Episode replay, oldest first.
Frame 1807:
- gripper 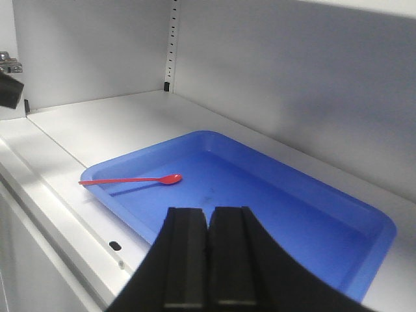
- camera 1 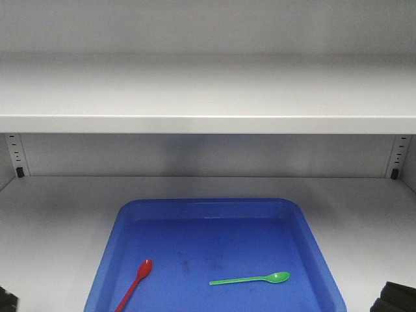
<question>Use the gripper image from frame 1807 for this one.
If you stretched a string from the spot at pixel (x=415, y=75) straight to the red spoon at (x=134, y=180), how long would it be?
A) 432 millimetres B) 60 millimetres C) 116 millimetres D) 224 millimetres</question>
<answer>A</answer>
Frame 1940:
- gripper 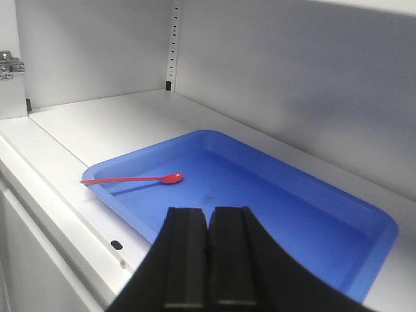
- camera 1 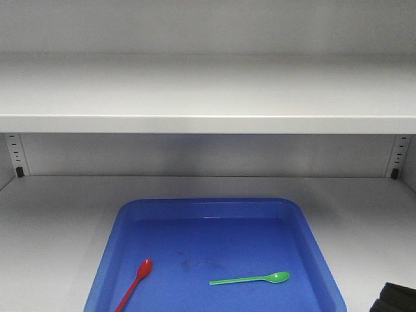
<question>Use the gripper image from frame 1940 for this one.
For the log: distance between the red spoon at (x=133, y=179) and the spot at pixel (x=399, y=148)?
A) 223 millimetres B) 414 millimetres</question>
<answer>B</answer>
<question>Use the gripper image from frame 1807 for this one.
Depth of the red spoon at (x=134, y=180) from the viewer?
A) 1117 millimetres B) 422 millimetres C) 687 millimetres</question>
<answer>B</answer>
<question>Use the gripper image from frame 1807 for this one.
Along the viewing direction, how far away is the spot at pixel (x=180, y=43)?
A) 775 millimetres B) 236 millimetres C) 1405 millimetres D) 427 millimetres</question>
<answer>A</answer>
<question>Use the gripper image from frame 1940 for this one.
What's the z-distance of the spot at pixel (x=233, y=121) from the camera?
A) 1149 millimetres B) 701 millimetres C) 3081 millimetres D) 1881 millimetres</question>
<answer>B</answer>
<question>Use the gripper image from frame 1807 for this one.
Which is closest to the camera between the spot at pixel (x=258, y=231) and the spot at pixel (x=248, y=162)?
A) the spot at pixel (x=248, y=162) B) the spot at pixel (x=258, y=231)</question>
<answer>B</answer>
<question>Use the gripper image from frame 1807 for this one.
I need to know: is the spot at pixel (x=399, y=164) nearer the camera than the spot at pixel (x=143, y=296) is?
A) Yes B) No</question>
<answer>B</answer>
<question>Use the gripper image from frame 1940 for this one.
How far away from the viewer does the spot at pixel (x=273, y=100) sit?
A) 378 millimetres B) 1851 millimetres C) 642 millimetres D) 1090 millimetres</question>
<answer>C</answer>
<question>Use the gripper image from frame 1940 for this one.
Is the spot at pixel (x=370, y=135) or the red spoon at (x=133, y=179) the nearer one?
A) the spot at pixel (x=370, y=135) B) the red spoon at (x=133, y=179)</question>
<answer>B</answer>
